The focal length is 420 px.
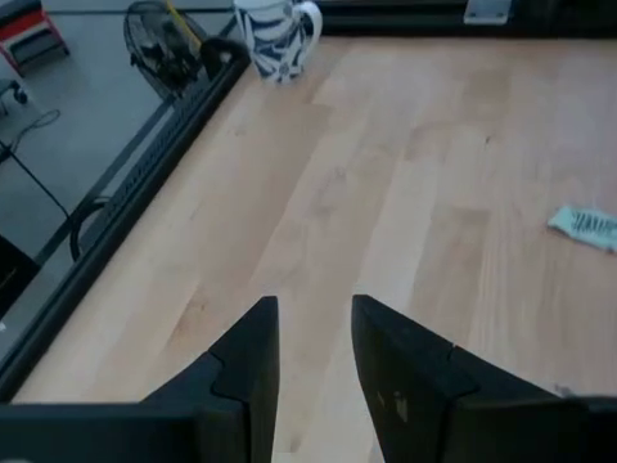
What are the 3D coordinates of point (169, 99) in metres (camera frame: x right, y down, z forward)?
(-0.638, -0.600, 1.849)

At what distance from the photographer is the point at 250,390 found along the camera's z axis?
6.0cm

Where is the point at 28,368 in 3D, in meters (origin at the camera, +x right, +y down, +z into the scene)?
(-0.249, 0.122, 0.346)

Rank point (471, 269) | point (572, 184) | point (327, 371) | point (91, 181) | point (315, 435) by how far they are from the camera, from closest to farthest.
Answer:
point (315, 435)
point (327, 371)
point (471, 269)
point (572, 184)
point (91, 181)

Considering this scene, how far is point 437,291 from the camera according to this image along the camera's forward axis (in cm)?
34.1

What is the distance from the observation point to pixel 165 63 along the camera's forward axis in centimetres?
163.1

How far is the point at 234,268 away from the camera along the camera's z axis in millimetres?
383

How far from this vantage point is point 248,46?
525 mm

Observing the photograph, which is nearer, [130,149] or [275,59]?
[275,59]

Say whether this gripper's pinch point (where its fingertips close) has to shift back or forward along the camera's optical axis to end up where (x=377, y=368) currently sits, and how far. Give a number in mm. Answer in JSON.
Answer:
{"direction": "back", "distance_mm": 23}

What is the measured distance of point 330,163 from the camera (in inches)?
17.65

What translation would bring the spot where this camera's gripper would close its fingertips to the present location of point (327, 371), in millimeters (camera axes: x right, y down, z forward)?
(13, 84, 203)

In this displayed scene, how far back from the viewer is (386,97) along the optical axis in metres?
0.503

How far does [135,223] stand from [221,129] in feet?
0.533

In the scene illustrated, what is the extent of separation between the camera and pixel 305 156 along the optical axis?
463 mm

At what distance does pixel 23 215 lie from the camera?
70.54 inches

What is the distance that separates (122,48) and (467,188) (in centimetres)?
287.5

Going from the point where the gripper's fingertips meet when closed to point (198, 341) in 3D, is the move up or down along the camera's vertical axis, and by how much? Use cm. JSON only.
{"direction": "down", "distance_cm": 7.2}

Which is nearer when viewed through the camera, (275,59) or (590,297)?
(590,297)

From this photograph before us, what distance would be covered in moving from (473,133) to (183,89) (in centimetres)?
158.3

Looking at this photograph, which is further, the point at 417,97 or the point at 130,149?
the point at 130,149

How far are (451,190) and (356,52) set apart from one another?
0.898 ft

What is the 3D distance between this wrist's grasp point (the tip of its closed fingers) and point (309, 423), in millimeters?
214

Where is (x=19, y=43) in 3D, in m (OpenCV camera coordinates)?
(-1.961, -1.282, 2.655)

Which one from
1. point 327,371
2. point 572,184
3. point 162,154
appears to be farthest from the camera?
point 162,154

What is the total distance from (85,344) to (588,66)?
1.931 ft

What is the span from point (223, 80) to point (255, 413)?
1.832 ft
